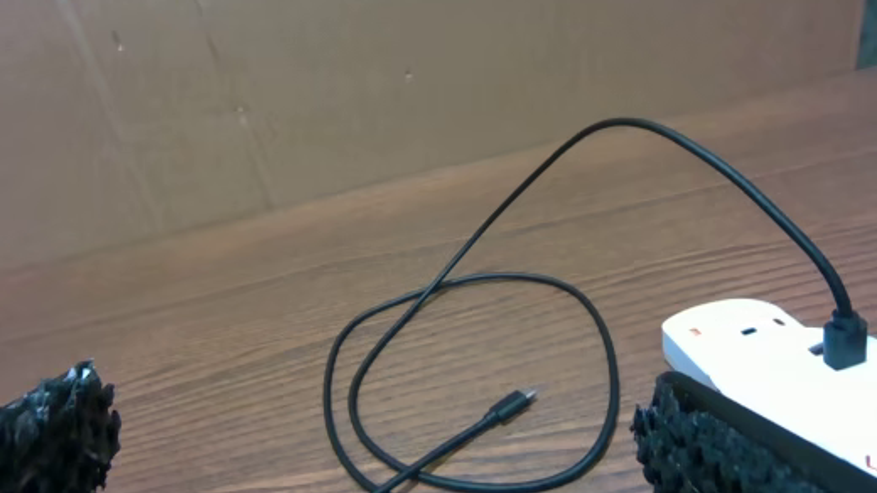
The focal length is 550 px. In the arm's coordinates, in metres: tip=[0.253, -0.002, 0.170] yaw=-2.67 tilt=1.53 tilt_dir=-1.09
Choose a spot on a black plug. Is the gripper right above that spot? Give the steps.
Black plug: pixel (847, 326)
Where the gripper would land: below the image
Error right in the image ≈ 0.154 m
Error up in the image ≈ 0.094 m
Image right, in the arm's axes = (cos(yaw), sin(yaw)) = (cos(-2.67), sin(-2.67)) = (-0.891, -0.454)
Image up, in the arm's axes = (-sin(yaw), cos(yaw)) = (0.454, -0.891)
Move = error right × image right + error up × image up = 0.154 × (-0.891, -0.454) + 0.094 × (0.454, -0.891) = (-0.095, -0.154) m
Goal = tip + move = (0.253, -0.002) + (-0.095, -0.154) = (0.158, -0.156) m
Length of the move = √((-0.095)² + (-0.154)²) = 0.181 m
Lined up (within 0.02 m)? 0.181 ≥ 0.02, so no
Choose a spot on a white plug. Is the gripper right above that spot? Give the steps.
White plug: pixel (741, 345)
Where the gripper would land: below the image
Error right in the image ≈ 0.144 m
Error up in the image ≈ 0.144 m
Image right, in the arm's axes = (cos(yaw), sin(yaw)) = (cos(-2.67), sin(-2.67)) = (-0.891, -0.454)
Image up, in the arm's axes = (-sin(yaw), cos(yaw)) = (0.454, -0.891)
Move = error right × image right + error up × image up = 0.144 × (-0.891, -0.454) + 0.144 × (0.454, -0.891) = (-0.063, -0.194) m
Goal = tip + move = (0.253, -0.002) + (-0.063, -0.194) = (0.190, -0.196) m
Length of the move = √((-0.063)² + (-0.194)²) = 0.204 m
Lined up (within 0.02 m)? 0.204 ≥ 0.02, so no
